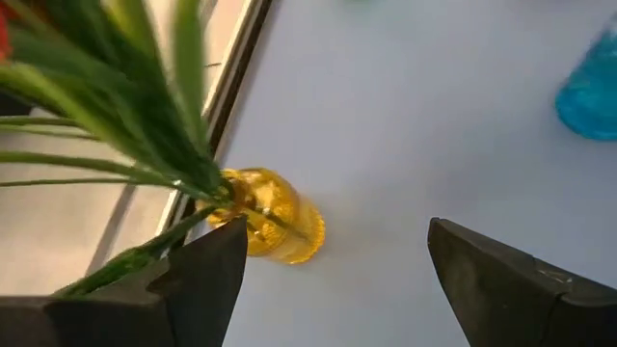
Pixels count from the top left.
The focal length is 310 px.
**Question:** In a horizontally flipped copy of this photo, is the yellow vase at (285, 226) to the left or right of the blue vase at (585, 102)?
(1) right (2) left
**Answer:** 1

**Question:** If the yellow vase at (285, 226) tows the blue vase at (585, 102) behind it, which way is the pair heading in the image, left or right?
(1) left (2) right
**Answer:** 1

